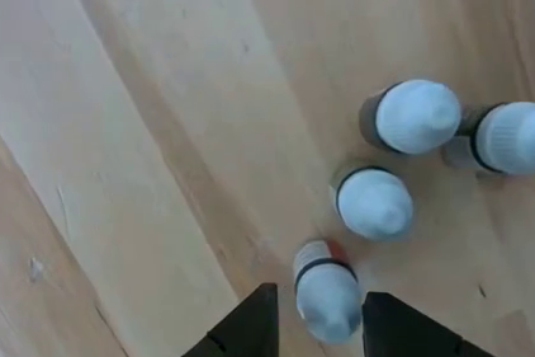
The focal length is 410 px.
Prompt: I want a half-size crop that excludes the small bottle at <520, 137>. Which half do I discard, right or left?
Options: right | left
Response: right

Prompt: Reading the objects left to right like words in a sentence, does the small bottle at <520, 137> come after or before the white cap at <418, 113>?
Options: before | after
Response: after

